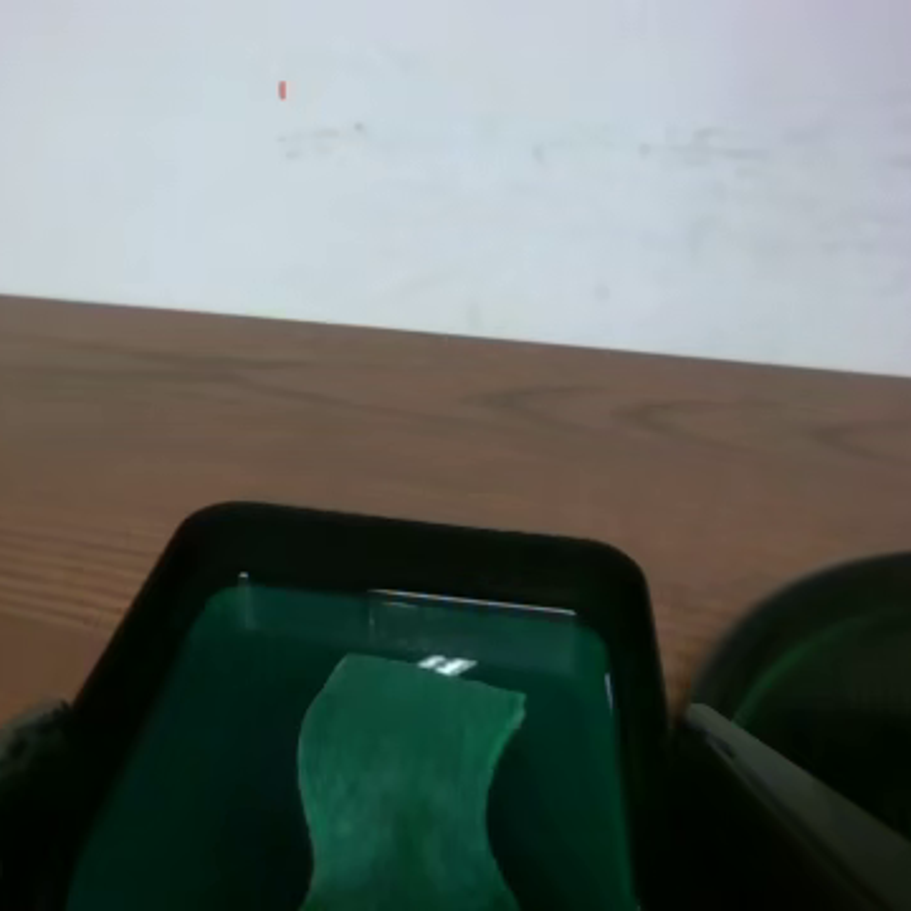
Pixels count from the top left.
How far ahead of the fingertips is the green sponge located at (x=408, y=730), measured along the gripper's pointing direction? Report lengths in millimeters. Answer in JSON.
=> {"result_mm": 127}
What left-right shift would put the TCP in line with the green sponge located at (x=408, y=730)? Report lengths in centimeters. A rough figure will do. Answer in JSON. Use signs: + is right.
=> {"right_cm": 1}
